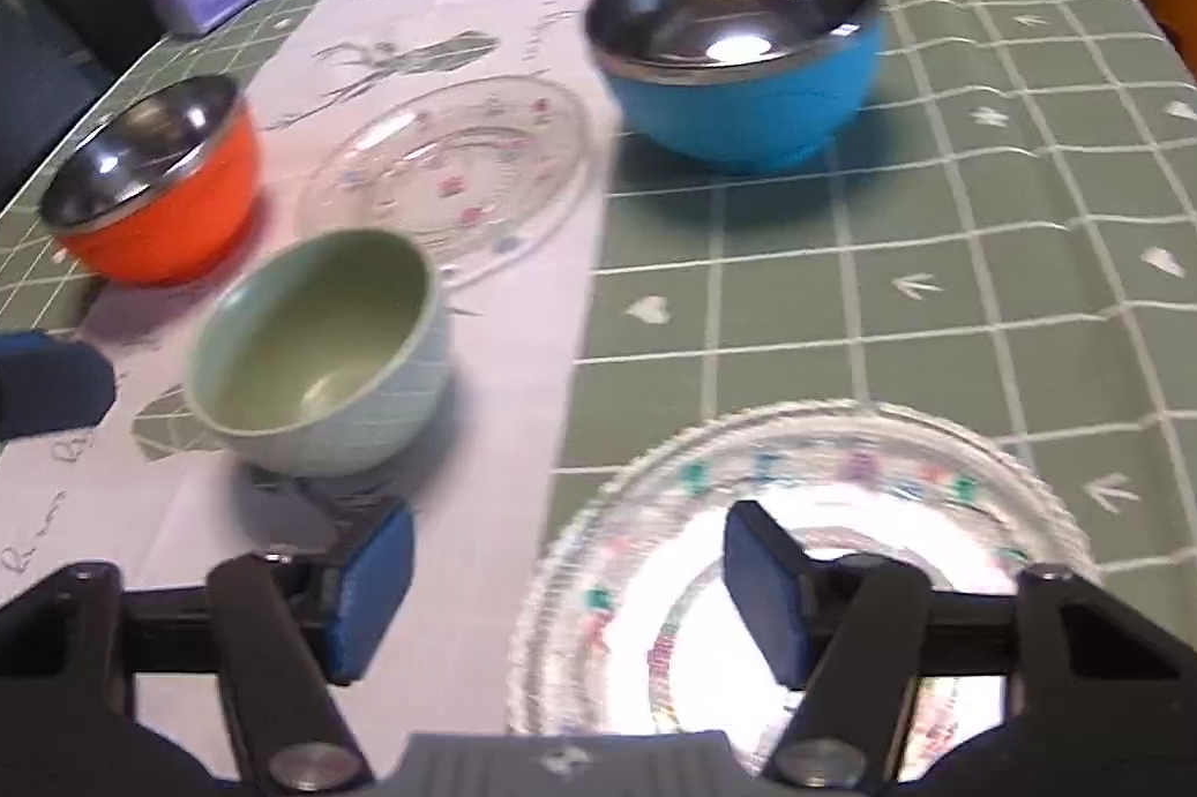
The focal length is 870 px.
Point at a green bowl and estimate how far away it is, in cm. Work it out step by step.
Pixel: (324, 355)
Opposite edges: (232, 453), (430, 256)
Size in the image = √((430 - 232)² + (453 - 256)²) = 279 px
Actual size ≈ 9.5 cm
Depth = focal length × actual size / size in the image = 870 × 9.5 / 279 = 29.6 cm
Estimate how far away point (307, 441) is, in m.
0.257
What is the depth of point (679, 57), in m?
0.379
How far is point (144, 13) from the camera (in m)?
0.818
